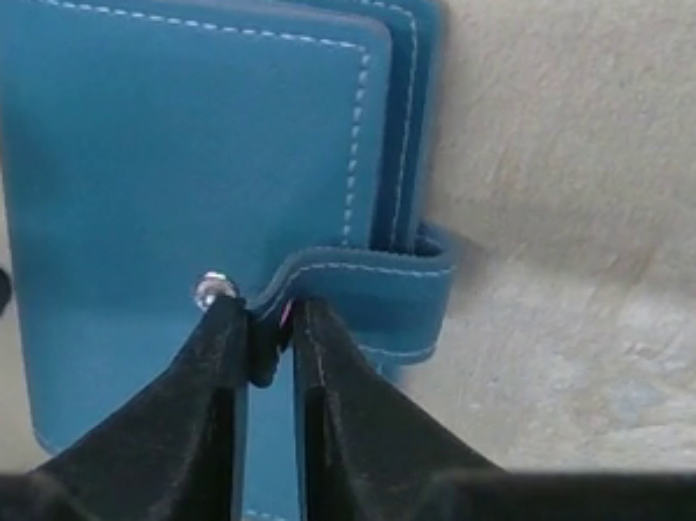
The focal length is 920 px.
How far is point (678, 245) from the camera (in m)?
0.149
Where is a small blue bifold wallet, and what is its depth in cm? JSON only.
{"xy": [203, 119], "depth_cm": 14.8}
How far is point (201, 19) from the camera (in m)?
0.140
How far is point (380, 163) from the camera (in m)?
0.142
